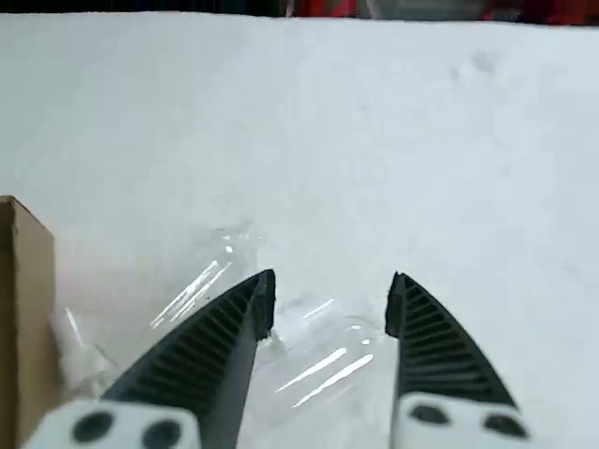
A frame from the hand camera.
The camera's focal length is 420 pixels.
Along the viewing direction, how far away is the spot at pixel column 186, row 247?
The spot at pixel column 186, row 247 sits about 28.5 centimetres away.
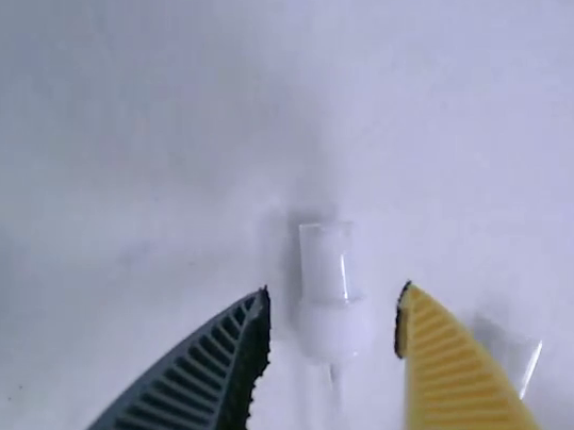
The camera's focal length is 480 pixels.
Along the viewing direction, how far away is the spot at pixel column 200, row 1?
The spot at pixel column 200, row 1 sits about 15.4 centimetres away.
